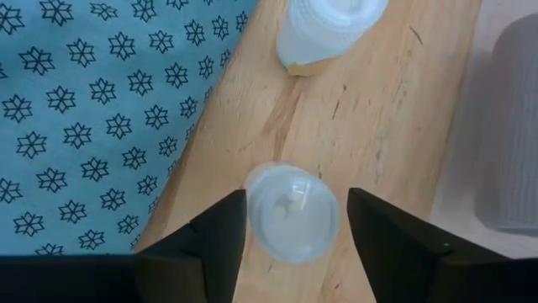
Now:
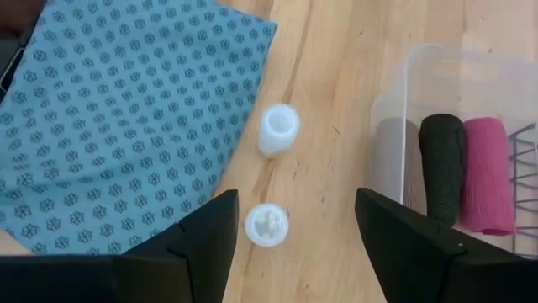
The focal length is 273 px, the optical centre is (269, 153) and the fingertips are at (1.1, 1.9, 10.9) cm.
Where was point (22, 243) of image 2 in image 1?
out of view
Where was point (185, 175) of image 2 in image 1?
[131, 95]
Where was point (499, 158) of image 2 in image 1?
out of view
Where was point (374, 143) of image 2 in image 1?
[481, 61]
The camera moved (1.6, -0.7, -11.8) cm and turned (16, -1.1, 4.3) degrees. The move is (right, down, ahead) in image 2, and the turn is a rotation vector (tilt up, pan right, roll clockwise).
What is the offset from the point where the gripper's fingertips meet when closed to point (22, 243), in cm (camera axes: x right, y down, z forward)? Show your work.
Match in image 1: out of view, so can't triangulate
Depth by eye: about 19.4 cm
Right of the camera: about -17.9 cm
Down from the camera: about 6.5 cm
From the fingertips = (right, down, depth) - fingertips = (-17.9, 6.5, 19.4) - (1.1, 1.9, 10.9) = (-19.0, 4.6, 8.5) cm
If I closed now, would that point be between the fingertips? no
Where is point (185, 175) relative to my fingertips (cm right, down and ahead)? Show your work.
Match in image 1: (131, 95)
Lens distortion: small
With the camera's turn undone = (131, 95) rotated by (-16, 1.1, -4.3) degrees = (138, 182)
Shift in x = 138 - 185 = -47 px
Pixels from centre = 138 - 269 = -131 px
Depth = (focal length * move right - pixels from centre * move ahead) / shift = (273 * 1.6 - (-131) * (-11.8)) / (-47) = (436.8 - 1545.8) / (-47) = -1109 / (-47) = 23.6 cm
Right of the camera = (x - centre x) * depth / focal length = (185 - 269) * 23.6 / 273 = -7.3 cm
Down from the camera = (y - centre y) * depth / focal length = (175 - 153) * 23.6 / 273 = 1.9 cm
From the fingertips = (right, down, depth) - fingertips = (-7.3, 1.9, 23.6) - (1.1, 1.9, 10.9) = (-8.4, 0.0, 12.7) cm
If I closed now, would that point be between the fingertips? no
